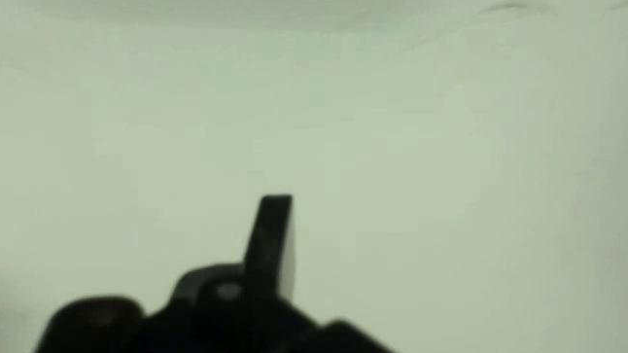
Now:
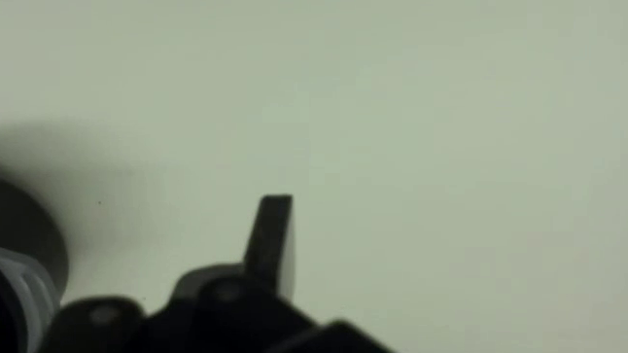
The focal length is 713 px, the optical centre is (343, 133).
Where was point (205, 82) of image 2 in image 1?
[100, 243]
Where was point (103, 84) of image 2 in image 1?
[6, 236]
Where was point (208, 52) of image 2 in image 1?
[105, 218]
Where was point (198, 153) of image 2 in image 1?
hidden
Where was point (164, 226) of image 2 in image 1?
out of view
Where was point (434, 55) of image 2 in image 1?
[307, 239]
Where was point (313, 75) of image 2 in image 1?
[199, 245]
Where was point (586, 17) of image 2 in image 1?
[441, 219]
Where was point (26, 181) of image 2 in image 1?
out of view
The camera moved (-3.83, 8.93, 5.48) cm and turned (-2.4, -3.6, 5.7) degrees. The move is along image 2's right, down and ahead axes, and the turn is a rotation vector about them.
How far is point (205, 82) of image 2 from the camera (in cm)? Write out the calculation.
Match in image 1: (100, 243)
Lens distortion: small
Without the rotation = (100, 243) rotated by (2.4, 3.6, -5.7) degrees = (161, 232)
Disparity in y = 232 - 82 = 150 px
Pixels from centre = 232 - 133 = 99 px
Depth = (focal length · move down - pixels from centre · move ahead) / disparity = (713 · 8.93 - 99 · 5.48) / 150 = (6367.09 - 542.52) / 150 = 5824.57 / 150 = 38.8 cm
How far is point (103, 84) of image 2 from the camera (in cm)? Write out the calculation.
Match in image 1: (6, 236)
Lens distortion: small
Without the rotation = (6, 236) rotated by (2.4, 3.6, -5.7) degrees = (71, 233)
Disparity in y = 233 - 84 = 149 px
Pixels from centre = 233 - 133 = 100 px
Depth = (focal length · move down - pixels from centre · move ahead) / disparity = (713 · 8.93 - 100 · 5.48) / 149 = (6367.09 - 548) / 149 = 5819.09 / 149 = 39.1 cm
